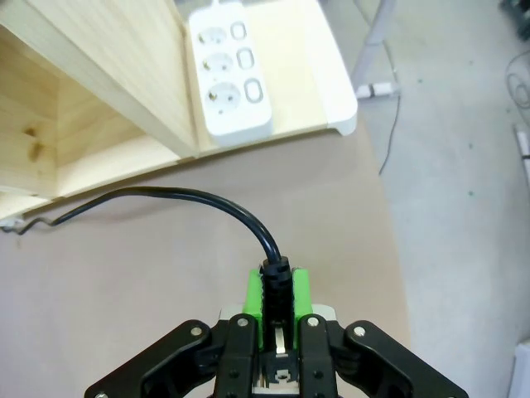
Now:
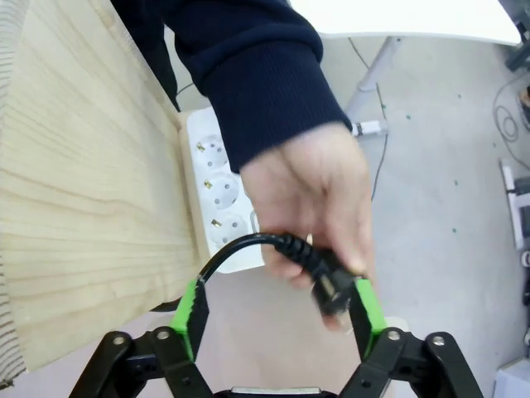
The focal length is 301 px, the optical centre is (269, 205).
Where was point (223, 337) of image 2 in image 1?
[220, 232]
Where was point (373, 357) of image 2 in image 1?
on the gripper
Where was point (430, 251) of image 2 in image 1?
[446, 213]
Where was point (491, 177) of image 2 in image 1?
[505, 142]
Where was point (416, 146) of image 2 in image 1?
[429, 108]
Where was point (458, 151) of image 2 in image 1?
[471, 115]
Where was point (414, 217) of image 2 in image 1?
[429, 178]
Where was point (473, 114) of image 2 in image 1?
[485, 80]
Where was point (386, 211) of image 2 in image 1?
[400, 171]
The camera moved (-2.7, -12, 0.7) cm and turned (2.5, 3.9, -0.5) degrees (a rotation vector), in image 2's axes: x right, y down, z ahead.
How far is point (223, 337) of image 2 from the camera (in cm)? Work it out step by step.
In image 1: (220, 232)
Lens distortion: too large to triangulate
Depth ≈ 35.8 cm
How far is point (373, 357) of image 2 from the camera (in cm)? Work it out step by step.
In image 1: it moves with the camera, so can't triangulate
Depth ≈ 8.1 cm
